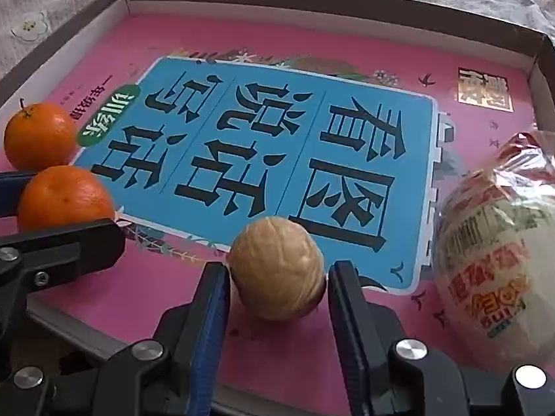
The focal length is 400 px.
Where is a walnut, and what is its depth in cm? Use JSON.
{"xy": [276, 268], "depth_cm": 11.0}
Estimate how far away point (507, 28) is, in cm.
20.4
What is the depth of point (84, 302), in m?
0.14
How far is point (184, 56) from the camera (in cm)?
23.7
